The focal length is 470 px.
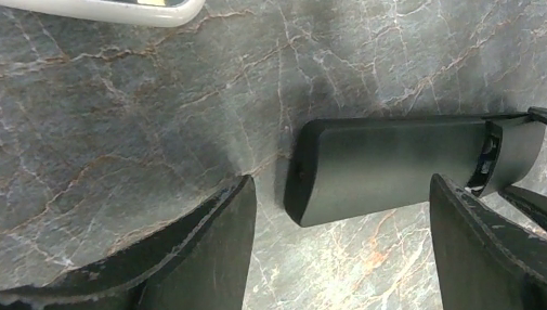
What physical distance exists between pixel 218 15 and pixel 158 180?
0.050m

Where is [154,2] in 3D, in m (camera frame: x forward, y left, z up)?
(0.107, 0.026, 0.034)

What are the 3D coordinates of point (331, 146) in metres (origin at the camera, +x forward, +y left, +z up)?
(0.156, -0.020, 0.003)

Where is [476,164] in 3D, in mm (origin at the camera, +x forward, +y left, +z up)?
(203, -92, -4)

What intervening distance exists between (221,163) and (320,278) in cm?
7.4

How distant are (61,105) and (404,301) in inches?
7.33

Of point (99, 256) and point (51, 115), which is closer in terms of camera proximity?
point (51, 115)

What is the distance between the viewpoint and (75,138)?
0.127 m

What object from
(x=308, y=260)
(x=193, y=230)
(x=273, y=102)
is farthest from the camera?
(x=308, y=260)

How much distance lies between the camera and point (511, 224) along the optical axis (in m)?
0.096

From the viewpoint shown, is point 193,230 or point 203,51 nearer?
point 193,230

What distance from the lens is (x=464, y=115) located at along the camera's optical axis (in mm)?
196

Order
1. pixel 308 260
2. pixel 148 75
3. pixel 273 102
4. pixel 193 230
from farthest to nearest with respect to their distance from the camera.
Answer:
1. pixel 308 260
2. pixel 273 102
3. pixel 148 75
4. pixel 193 230

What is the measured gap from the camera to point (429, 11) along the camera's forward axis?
173 millimetres

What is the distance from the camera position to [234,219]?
123 millimetres

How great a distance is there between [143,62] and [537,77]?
20.4 centimetres

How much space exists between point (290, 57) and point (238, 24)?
21mm

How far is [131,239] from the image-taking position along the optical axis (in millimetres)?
145

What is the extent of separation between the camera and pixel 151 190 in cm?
14.3

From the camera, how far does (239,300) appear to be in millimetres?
131

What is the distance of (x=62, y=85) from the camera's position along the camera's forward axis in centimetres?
12.0

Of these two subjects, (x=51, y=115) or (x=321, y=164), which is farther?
(x=321, y=164)
